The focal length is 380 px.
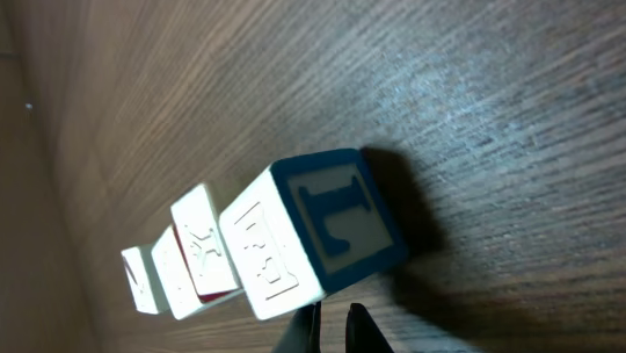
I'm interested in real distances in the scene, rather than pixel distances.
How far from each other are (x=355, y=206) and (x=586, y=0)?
0.187 feet

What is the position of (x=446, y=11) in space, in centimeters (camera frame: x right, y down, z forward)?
(2.7, -3.4, 7.6)

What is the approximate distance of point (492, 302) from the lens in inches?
3.11

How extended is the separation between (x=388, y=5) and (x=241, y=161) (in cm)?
8.2

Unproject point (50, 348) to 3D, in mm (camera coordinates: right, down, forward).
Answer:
(-314, 207, 460)

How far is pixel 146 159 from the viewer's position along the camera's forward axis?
0.222 m

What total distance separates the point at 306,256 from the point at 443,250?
3.4 centimetres

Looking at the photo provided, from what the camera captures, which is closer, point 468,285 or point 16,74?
point 468,285

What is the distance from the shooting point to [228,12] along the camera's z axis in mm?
133

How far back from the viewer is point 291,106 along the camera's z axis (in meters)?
0.117

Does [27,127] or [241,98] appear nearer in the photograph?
[241,98]

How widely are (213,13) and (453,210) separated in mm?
112

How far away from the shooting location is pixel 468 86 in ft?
0.246

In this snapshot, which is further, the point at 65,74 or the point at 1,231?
the point at 1,231

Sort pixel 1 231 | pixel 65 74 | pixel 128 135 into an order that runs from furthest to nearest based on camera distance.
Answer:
pixel 1 231 > pixel 65 74 > pixel 128 135

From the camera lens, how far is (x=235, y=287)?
0.101 metres

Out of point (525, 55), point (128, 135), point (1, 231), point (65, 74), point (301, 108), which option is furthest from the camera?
point (1, 231)

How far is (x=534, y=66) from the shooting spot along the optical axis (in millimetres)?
65

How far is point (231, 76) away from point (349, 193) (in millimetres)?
76

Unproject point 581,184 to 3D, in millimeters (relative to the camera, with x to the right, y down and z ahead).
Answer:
(47, 1, 63)

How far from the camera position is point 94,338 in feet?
1.589

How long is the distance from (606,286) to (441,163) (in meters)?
0.038

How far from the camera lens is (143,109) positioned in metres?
0.212
